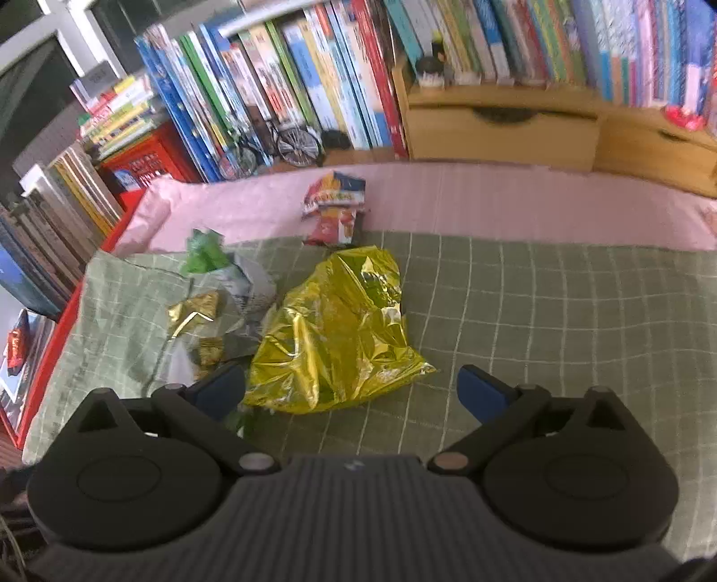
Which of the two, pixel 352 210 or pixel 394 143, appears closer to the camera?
pixel 352 210

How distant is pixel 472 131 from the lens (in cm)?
34.3

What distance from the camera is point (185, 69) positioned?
35.7 centimetres

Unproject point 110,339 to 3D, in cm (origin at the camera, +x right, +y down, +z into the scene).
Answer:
(-33.6, 7.1, 36.3)

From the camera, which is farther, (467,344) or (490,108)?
(490,108)

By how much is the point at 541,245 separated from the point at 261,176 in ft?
1.342

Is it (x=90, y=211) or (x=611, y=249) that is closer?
(x=611, y=249)

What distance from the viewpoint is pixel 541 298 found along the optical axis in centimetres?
25.7

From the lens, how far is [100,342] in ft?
1.181

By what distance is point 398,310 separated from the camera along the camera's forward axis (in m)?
0.270

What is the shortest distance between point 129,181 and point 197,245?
0.482 meters

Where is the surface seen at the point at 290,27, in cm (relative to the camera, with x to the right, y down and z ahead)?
(-8.6, -34.2, 33.3)

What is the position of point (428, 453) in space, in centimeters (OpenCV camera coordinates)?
(5.2, 12.0, 21.6)

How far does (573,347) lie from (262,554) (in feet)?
0.882

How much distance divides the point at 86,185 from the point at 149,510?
69.3 centimetres

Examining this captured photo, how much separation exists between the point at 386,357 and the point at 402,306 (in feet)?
0.202

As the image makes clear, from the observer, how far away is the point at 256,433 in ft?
0.837

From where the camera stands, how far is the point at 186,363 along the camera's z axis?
10.00 inches

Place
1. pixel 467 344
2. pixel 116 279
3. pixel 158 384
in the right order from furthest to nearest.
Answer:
pixel 116 279 > pixel 158 384 > pixel 467 344

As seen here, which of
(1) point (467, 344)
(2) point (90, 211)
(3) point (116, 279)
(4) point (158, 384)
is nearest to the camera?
(1) point (467, 344)

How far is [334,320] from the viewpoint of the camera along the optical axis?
25.1 centimetres

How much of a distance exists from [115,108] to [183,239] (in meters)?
0.287

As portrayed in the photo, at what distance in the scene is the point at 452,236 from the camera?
1.056 feet
